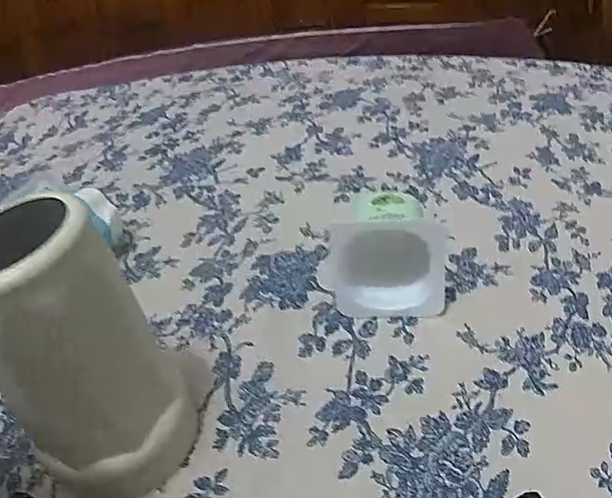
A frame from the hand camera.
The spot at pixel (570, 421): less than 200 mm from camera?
No.
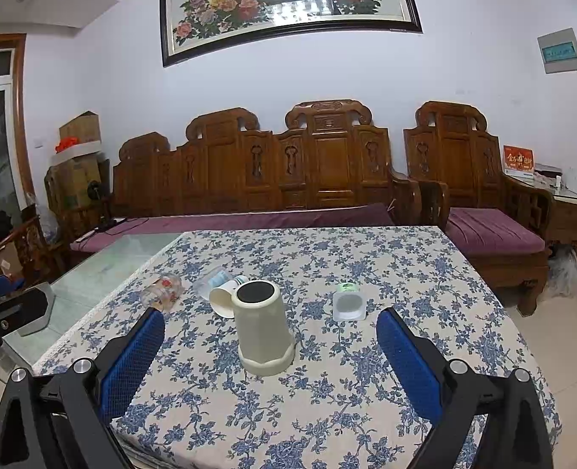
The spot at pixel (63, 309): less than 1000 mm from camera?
Yes.
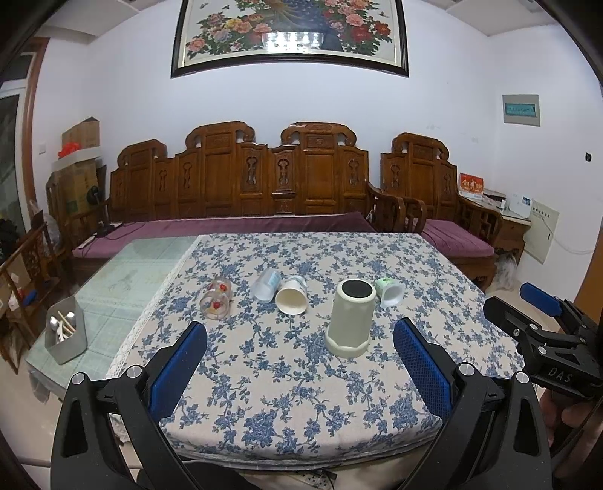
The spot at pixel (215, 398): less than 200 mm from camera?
No.
